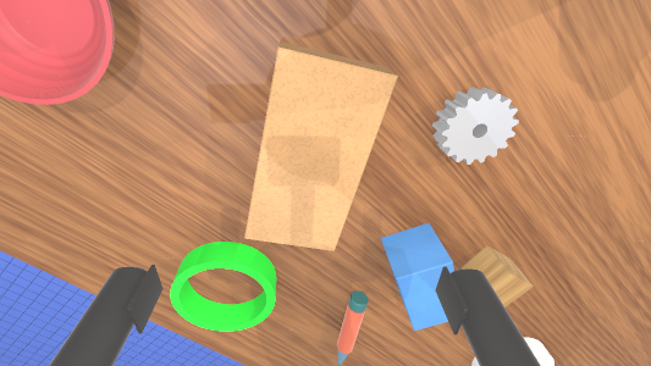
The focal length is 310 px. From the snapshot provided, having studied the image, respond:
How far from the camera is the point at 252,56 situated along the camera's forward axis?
0.194 metres

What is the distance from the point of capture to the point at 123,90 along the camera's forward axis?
19.6 centimetres

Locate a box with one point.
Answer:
(315,145)

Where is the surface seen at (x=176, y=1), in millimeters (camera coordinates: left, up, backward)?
(89, 108, -173)

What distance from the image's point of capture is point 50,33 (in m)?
0.171

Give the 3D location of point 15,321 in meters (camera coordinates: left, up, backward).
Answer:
(1.389, -0.618, -1.335)

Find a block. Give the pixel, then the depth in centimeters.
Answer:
(418, 272), 24.4 centimeters

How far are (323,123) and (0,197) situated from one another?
0.258 meters

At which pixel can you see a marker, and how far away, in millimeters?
(351, 325), 321 millimeters

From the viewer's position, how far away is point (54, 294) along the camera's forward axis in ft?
4.176

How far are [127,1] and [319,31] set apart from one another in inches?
4.52

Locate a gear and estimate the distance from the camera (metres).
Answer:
(470, 115), 0.213 metres

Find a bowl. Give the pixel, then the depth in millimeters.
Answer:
[17,20], 166 millimeters

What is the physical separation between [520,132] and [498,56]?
6.5 centimetres

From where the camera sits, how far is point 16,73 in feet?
0.550

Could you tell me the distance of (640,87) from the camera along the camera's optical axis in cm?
23.3

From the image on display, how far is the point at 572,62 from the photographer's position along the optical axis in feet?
0.717

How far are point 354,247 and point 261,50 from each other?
18.6 centimetres

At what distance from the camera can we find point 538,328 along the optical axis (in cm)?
38.4
